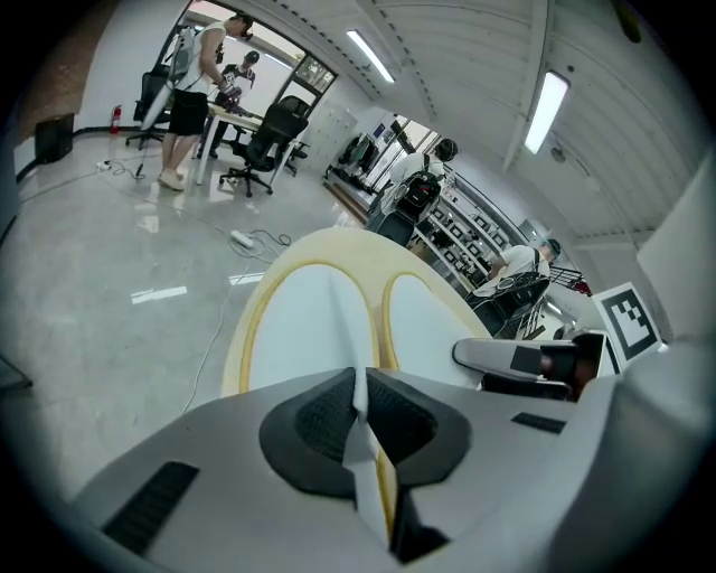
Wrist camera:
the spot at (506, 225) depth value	2.24 m.
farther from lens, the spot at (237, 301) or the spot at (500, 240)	The spot at (500, 240).
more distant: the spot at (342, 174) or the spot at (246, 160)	The spot at (342, 174).
